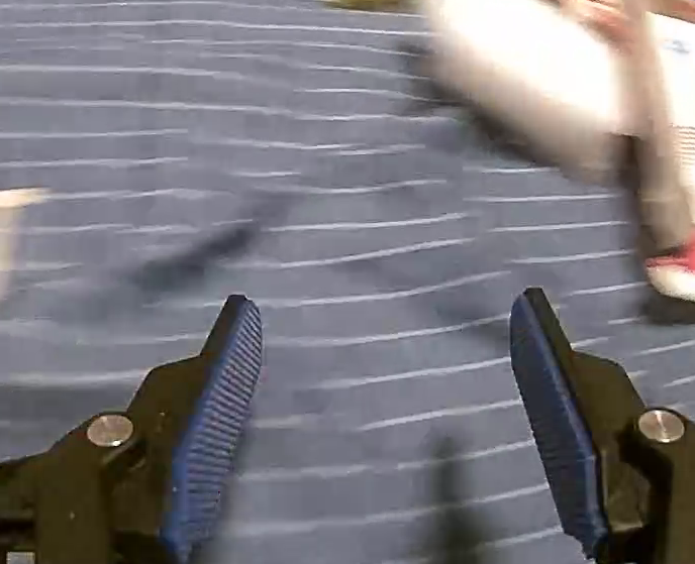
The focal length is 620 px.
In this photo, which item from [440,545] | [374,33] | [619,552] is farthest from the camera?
[374,33]

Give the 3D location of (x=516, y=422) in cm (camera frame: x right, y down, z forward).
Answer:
(4.7, 4.1, 17.2)

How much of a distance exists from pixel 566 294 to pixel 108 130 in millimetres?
159

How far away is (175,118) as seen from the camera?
20.1cm

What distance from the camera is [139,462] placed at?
79 millimetres

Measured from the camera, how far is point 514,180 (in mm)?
211

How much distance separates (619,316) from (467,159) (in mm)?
76

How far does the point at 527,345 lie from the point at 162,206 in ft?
0.395

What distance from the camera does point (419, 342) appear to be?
0.178 m

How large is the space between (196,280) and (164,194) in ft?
0.105

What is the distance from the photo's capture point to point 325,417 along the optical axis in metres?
0.164

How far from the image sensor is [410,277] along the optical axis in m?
0.187

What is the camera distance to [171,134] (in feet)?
0.647

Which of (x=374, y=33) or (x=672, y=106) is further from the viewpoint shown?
(x=374, y=33)

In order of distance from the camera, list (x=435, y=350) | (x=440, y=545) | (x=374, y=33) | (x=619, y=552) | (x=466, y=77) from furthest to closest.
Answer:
(x=374, y=33), (x=466, y=77), (x=435, y=350), (x=440, y=545), (x=619, y=552)

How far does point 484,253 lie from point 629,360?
0.192 feet

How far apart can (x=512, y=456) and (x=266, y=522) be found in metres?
0.069

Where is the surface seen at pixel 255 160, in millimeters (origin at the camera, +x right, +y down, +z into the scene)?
(-30, -39, 198)

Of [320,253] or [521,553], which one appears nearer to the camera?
[521,553]

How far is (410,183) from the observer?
20.2cm

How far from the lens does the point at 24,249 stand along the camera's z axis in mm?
165

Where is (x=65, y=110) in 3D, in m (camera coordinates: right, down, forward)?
(-0.099, -0.055, 0.194)

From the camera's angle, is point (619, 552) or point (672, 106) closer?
point (619, 552)
